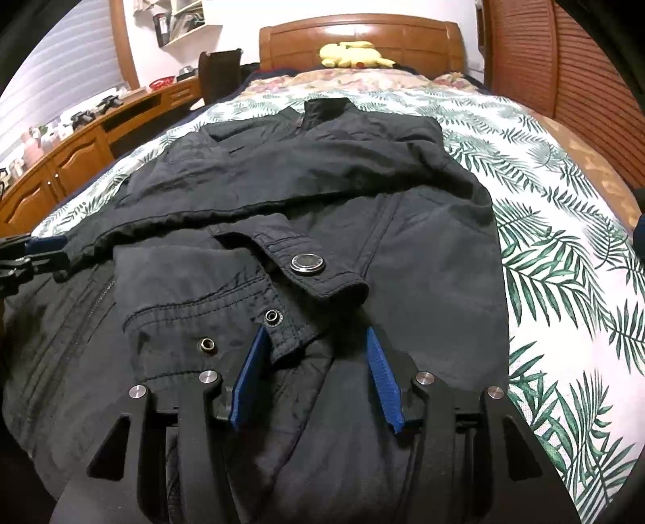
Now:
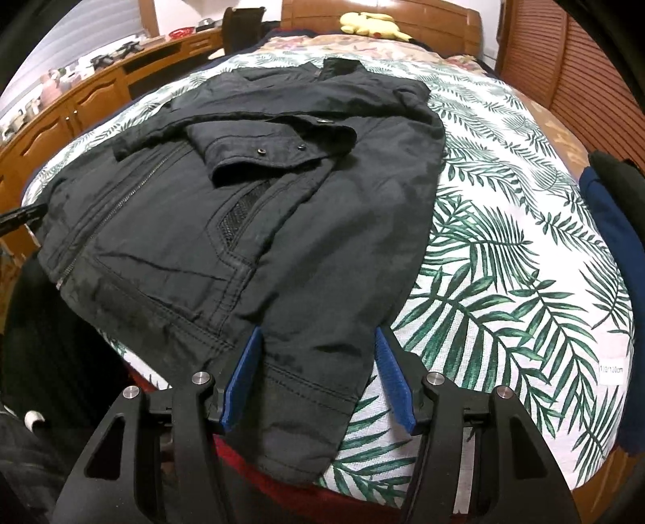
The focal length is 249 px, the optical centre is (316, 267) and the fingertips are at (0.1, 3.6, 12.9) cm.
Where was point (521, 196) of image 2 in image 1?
[586, 281]
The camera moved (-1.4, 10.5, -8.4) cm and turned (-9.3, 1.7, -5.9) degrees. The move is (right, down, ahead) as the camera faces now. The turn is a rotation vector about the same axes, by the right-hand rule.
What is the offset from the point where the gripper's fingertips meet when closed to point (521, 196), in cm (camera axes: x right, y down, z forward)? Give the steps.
Same point in image 1: (586, 281)
Lens distortion: too large to triangulate
Depth by eye ≈ 19.5 cm
Right of the camera ≈ 22.6 cm
Down from the camera ≈ -7.9 cm
From the fingertips = (right, down, depth) - fingertips = (22.6, -7.9, 19.5) - (0.1, 3.6, 12.9) = (22.5, -11.5, 6.6) cm
Between the fingers? no
